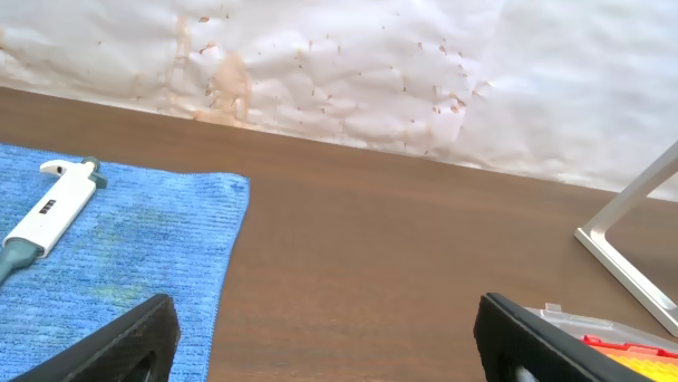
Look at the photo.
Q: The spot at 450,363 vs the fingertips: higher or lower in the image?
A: lower
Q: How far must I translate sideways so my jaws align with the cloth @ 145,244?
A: 17.3 centimetres left
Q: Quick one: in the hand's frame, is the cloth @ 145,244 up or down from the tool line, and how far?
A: 12.7 centimetres down
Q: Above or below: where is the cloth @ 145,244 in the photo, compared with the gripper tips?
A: above
